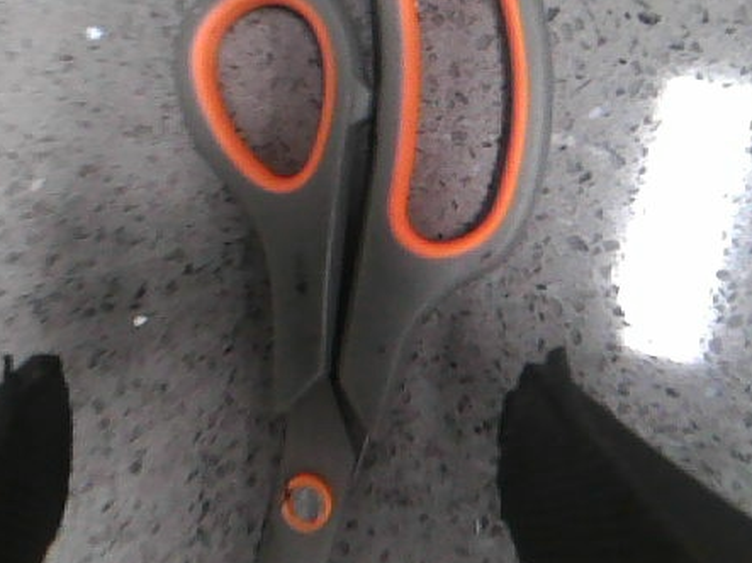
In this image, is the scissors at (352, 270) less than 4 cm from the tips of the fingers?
No

